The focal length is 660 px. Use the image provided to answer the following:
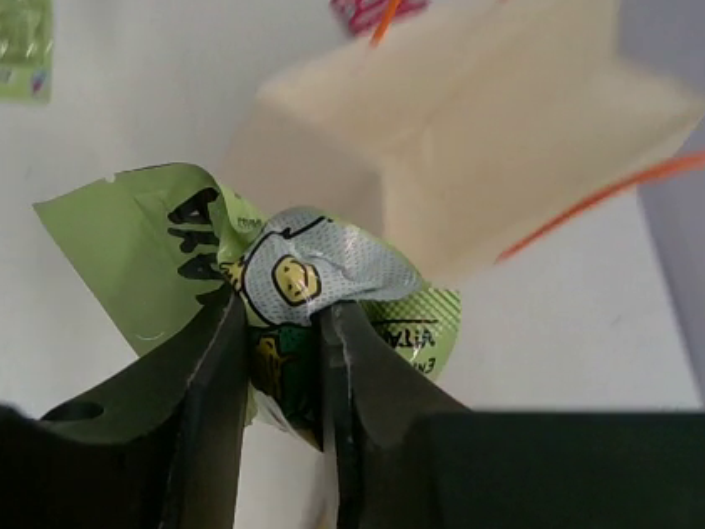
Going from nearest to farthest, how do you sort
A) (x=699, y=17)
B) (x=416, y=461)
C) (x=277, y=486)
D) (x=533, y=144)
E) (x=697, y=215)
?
1. (x=416, y=461)
2. (x=533, y=144)
3. (x=277, y=486)
4. (x=699, y=17)
5. (x=697, y=215)

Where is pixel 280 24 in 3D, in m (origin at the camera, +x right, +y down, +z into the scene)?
(-0.062, -0.207, 0.550)

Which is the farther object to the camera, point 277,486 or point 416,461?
point 277,486

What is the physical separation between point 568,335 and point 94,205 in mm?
502

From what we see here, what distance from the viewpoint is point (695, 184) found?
600 millimetres

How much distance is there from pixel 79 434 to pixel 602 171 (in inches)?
13.04

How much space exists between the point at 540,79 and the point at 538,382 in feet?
0.95

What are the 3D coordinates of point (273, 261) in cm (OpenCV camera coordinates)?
(-1.6, -0.1, 13.1)

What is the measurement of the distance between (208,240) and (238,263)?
0.067ft

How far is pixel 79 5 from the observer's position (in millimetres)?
491

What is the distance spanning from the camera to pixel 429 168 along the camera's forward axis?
1.633 ft

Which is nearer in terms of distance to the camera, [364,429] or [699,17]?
[364,429]

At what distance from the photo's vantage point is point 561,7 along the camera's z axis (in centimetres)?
32.7

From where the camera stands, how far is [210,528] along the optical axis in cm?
10.9

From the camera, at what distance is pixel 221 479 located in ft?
0.39

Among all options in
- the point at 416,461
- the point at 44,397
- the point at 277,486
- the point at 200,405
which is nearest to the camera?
the point at 416,461

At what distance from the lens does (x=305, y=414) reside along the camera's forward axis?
5.28 inches

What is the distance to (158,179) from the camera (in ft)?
0.50

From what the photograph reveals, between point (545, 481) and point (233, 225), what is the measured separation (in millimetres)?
120

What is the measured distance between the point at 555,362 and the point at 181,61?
399 mm

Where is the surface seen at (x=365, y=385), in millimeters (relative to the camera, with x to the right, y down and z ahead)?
(2, 16, 87)

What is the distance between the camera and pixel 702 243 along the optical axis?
60.3 cm

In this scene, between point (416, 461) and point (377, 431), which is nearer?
point (416, 461)
